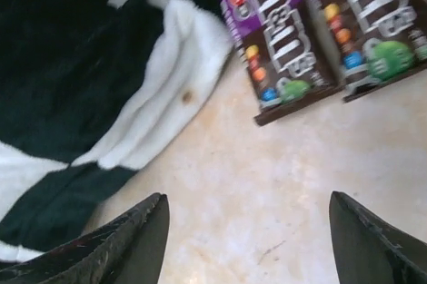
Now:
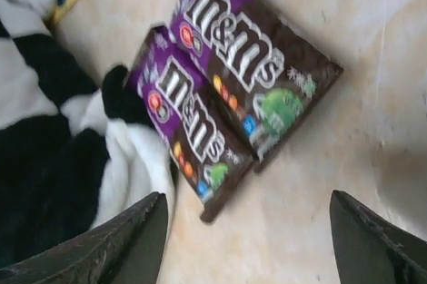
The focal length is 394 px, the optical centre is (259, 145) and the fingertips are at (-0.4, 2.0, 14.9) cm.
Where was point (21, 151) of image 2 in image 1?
out of view
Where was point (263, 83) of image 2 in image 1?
[383, 30]
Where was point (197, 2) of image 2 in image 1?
out of view
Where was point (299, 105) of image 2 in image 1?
[408, 61]
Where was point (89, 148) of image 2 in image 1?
[144, 17]
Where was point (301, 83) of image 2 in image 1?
[418, 44]
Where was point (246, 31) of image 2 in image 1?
out of view
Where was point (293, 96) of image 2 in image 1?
[407, 52]
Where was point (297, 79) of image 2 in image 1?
[417, 40]
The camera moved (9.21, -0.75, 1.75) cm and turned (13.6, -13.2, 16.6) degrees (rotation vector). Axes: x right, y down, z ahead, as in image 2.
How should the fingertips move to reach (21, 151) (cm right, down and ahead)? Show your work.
In image 1: out of view, so can't triangulate
Depth by eye ≈ 28.6 cm
Right of the camera ≈ -17.5 cm
Down from the camera ≈ 0.4 cm
From the fingertips = (right, down, depth) - fingertips = (-17.5, 0.4, 28.6) - (-0.4, 2.0, 14.9) = (-17.1, -1.6, 13.7) cm
If I closed now, would that point be between the fingertips? no
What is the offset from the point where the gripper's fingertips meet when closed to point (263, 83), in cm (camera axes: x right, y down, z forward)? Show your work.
In image 1: (383, 30)
Lens distortion: small
With the camera's turn undone = (383, 30) rotated by (-13.6, 13.2, -16.6) degrees = (454, 75)
Parallax in x = 454 - 263 = 191 px
Pixels from centre = 454 - 259 = 195 px
Depth = (focal length · move right - pixels from centre · move ahead) / parallax = (394 · 9.21 - 195 · 1.75) / 191 = (3628.74 - 341.25) / 191 = 3287.49 / 191 = 17.2 cm
Right of the camera = (x - centre x) · depth / focal length = (263 - 259) · 17.2 / 394 = 0.2 cm
Down from the camera = (y - centre y) · depth / focal length = (83 - 145) · 17.2 / 394 = -2.7 cm
From the fingertips = (right, down, depth) - fingertips = (0.2, -2.7, 17.2) - (-0.4, 2.0, 14.9) = (0.6, -4.7, 2.3) cm
If I closed now, would that point be between the fingertips? no
